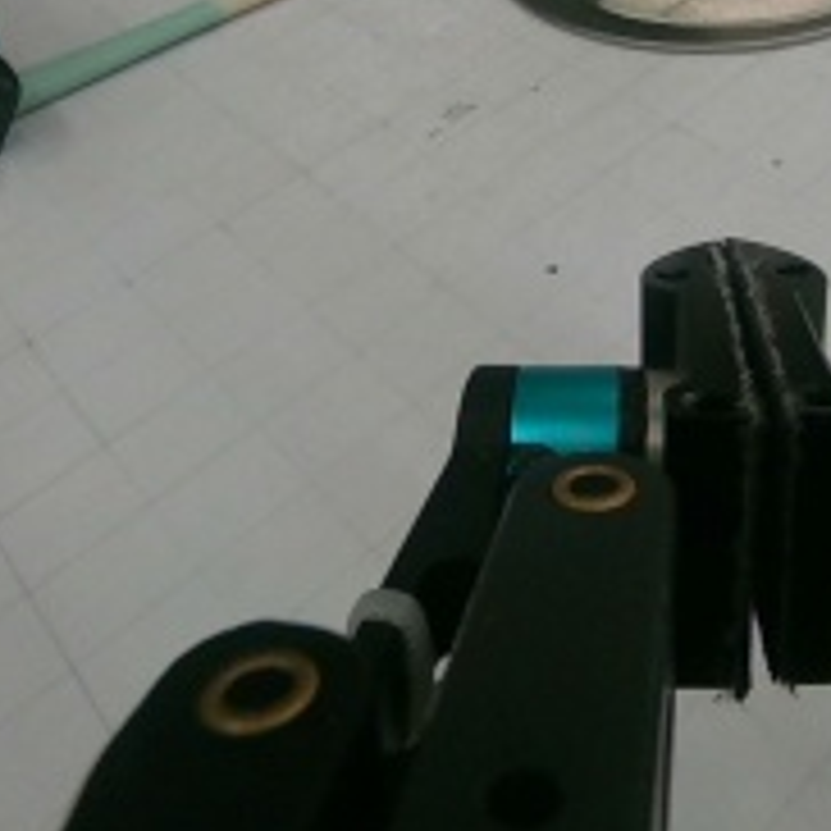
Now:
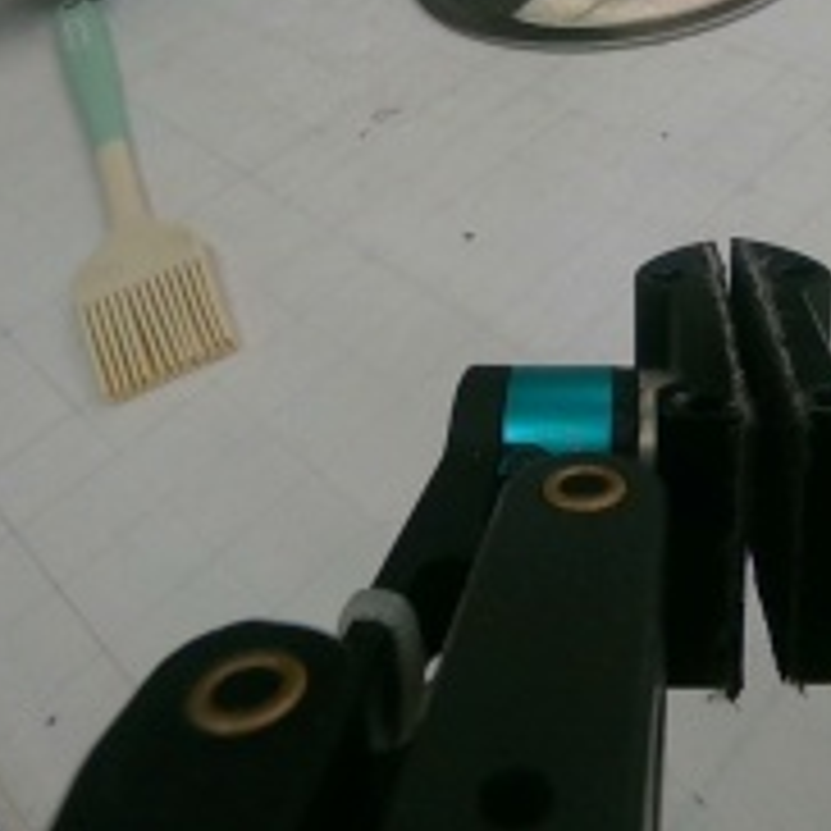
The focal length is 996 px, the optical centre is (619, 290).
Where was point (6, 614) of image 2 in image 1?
[13, 695]
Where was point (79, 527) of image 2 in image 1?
[100, 592]
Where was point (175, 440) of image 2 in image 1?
[213, 493]
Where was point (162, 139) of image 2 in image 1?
[209, 120]
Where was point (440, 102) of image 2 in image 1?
[521, 101]
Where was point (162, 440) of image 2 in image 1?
[197, 492]
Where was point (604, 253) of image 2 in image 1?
hidden
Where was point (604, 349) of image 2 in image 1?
hidden
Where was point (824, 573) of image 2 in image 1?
on the gripper
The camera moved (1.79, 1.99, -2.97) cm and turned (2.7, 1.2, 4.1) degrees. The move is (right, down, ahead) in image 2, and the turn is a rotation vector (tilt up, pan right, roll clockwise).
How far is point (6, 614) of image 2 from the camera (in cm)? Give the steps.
In image 1: (13, 695)
Lens distortion: small
Without the rotation = (13, 695) rotated by (-2.7, -1.2, -4.1) degrees = (4, 801)
Disparity in y = 801 - 614 = 187 px
Pixels from centre = 801 - 290 = 511 px
Depth = (focal length * move down - pixels from centre * move ahead) / disparity = (996 * 1.99 - 511 * (-2.97)) / 187 = (1982.04 - (-1517.67)) / 187 = 3499.71 / 187 = 18.7 cm
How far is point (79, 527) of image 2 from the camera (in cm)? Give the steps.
In image 1: (100, 592)
Lens distortion: small
Without the rotation = (100, 592) rotated by (-2.7, -1.2, -4.1) degrees = (90, 686)
Disparity in y = 686 - 527 = 159 px
Pixels from centre = 686 - 290 = 396 px
Depth = (focal length * move down - pixels from centre * move ahead) / disparity = (996 * 1.99 - 396 * (-2.97)) / 159 = (1982.04 - (-1176.12)) / 159 = 3158.16 / 159 = 19.9 cm
